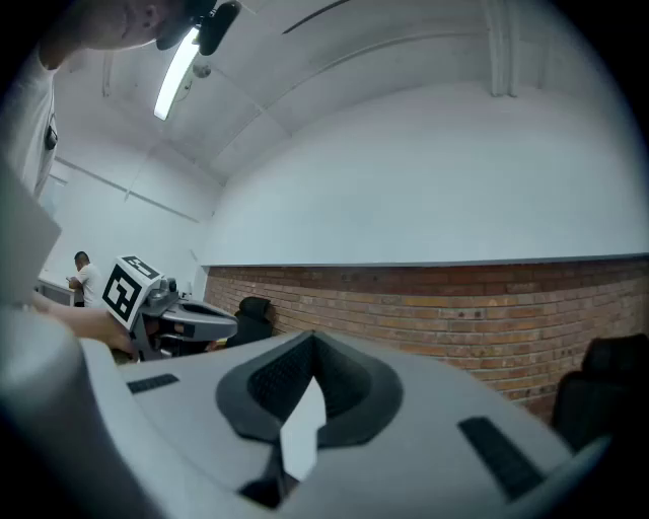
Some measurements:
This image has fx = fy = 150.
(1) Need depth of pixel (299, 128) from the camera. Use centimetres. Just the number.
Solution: 149.2
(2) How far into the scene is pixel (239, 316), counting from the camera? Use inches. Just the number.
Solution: 43.4
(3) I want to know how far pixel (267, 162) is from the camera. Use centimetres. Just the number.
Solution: 161.9
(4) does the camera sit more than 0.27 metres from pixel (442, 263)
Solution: yep
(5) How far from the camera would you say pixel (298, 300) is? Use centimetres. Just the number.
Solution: 102.9
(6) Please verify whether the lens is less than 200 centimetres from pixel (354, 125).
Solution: yep
